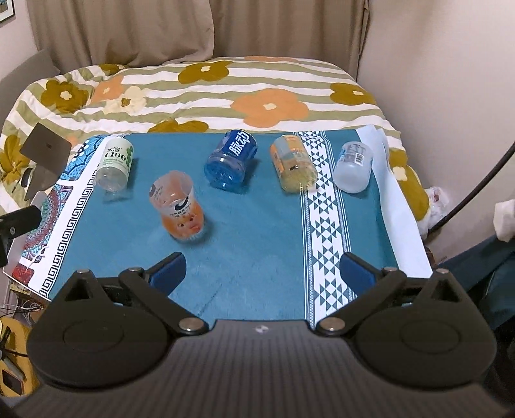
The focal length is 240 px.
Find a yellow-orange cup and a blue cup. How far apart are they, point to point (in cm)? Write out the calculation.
Yellow-orange cup: at (292, 164), depth: about 35.0 cm
Blue cup: at (231, 163), depth: about 34.9 cm
Gap across the image: about 9.0 cm
Depth gap = 35.0 - 34.9 = 0.1 cm
Total distance = sqrt(gap across the image^2 + depth gap^2) = sqrt(9.0^2 + 0.1^2) = 9.0 cm
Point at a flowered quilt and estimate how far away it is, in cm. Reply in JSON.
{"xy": [210, 86], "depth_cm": 96.8}
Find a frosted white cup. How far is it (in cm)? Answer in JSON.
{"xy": [351, 168], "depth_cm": 35.0}
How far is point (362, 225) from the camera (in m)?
0.347
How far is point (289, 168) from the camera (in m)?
0.349
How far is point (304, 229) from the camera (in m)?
0.345
